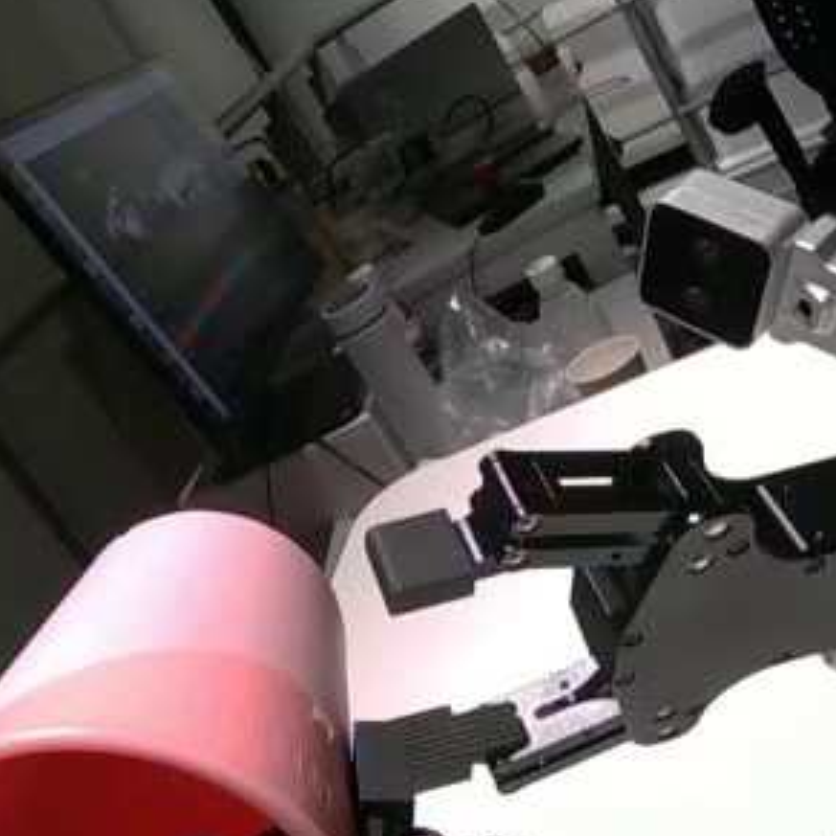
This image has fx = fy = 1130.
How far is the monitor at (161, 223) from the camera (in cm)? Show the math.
True span ≈ 35.0 cm
Opposite edges: (59, 102), (274, 357)
Span in pixels = √((274 − 59)² + (357 − 102)²) = 334 px
Depth = focal length × true span ÷ span in pixels = 1130 × 35.0 ÷ 334 = 118.4 cm
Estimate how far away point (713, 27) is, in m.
2.810
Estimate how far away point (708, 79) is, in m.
2.877
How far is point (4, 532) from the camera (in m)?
1.353
